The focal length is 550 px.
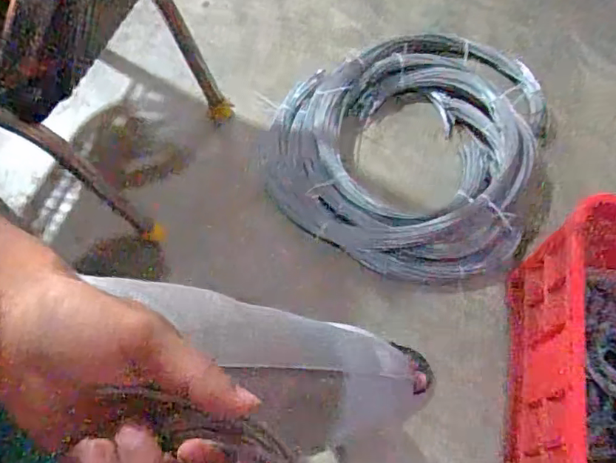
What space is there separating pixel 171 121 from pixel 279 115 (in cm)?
26.7

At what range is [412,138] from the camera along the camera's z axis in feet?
4.438

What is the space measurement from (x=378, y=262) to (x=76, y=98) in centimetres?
83.2

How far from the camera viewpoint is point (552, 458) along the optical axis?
3.100 feet

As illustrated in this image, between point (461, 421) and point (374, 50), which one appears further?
point (374, 50)

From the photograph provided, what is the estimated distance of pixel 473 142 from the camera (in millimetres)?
1321

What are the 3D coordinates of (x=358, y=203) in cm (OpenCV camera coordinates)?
(11.1, -6.2, 121.0)

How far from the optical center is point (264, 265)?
124.8 cm

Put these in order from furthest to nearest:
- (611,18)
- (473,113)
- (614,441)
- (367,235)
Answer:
(611,18) → (473,113) → (367,235) → (614,441)

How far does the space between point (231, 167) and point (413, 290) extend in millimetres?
521

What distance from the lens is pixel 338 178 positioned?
1.239 m

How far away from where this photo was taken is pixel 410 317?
1.144 m

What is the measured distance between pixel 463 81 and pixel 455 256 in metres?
0.481

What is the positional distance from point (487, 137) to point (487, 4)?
60.1cm

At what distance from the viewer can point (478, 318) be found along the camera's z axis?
107.9cm

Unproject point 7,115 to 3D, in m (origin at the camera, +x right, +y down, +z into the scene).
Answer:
(-0.488, -0.187, 0.888)

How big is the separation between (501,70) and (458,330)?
691mm

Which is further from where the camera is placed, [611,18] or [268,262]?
[611,18]

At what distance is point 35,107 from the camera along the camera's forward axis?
0.886 metres

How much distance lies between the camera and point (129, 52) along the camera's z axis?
1.438 metres

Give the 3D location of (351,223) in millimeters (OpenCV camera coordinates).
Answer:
(96, -18, 1208)

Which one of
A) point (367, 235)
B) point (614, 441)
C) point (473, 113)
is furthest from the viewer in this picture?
point (473, 113)

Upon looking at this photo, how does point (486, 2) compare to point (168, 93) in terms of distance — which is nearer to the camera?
point (168, 93)
